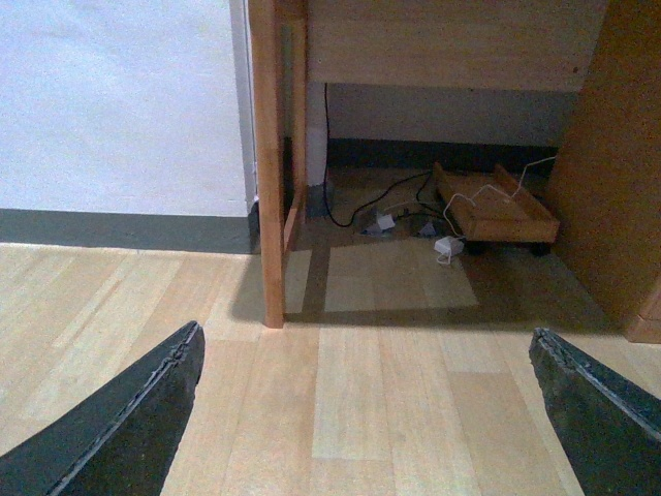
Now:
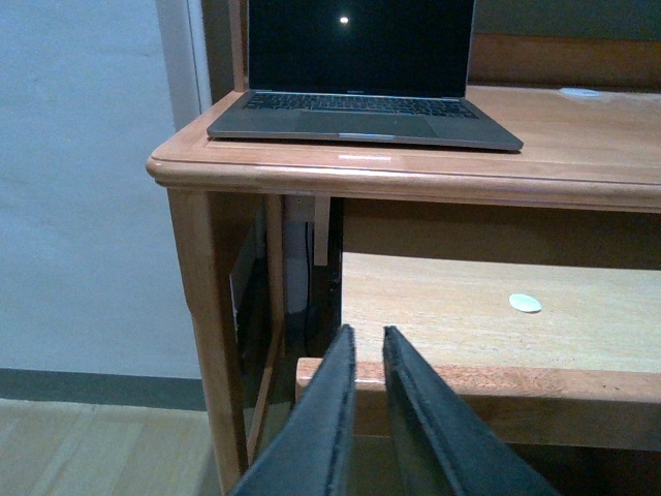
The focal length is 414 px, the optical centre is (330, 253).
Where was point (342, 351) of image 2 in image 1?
on the gripper
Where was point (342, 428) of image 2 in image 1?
on the gripper
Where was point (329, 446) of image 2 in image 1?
on the gripper
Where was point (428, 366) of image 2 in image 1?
on the gripper
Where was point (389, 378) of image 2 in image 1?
on the gripper
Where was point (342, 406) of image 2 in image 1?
on the gripper
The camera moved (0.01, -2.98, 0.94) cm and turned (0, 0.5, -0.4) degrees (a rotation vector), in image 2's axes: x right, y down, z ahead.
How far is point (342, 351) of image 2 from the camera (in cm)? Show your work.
Same point in image 1: it moves with the camera, so can't triangulate
Depth by eye ≈ 8.6 cm
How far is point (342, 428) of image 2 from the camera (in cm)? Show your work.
Same point in image 1: it moves with the camera, so can't triangulate
Depth by eye ≈ 6.8 cm
